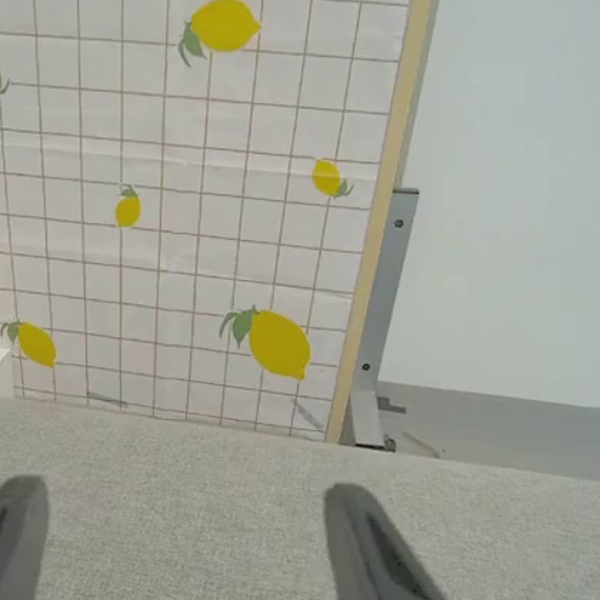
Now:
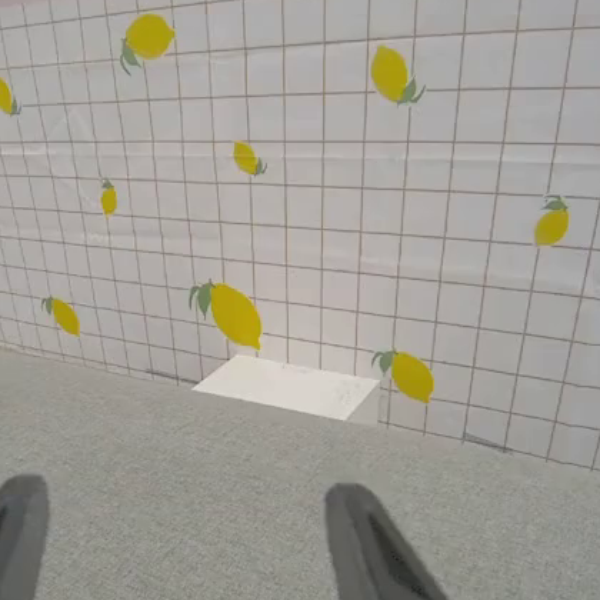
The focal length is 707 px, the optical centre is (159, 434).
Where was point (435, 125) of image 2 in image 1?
[22, 115]
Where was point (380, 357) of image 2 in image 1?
[7, 328]
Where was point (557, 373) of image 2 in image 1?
[150, 335]
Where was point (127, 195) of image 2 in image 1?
out of view
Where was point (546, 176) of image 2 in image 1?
[118, 167]
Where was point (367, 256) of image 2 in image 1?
out of view
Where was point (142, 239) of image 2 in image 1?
out of view
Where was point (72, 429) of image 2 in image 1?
out of view
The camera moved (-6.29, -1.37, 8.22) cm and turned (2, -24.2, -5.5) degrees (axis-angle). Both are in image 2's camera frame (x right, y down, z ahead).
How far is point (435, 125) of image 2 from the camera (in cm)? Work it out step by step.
In image 1: (22, 115)
Lens distortion: small
Corrected for the turn = (22, 115) rotated by (-2, 24.2, 5.5) degrees = (355, 142)
Shift in x = 355 - 435 = -80 px
Pixels from centre = 355 - 159 = 196 px
Depth = (focal length * move right - pixels from centre * move ahead) / shift = (707 * (-6.29) - 196 * 8.22) / (-80) = (-4447.03 - 1611.12) / (-80) = -6058.15 / (-80) = 75.7 cm
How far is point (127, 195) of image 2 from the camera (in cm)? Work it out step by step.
In image 1: out of view, so can't triangulate
Depth: about 103.0 cm
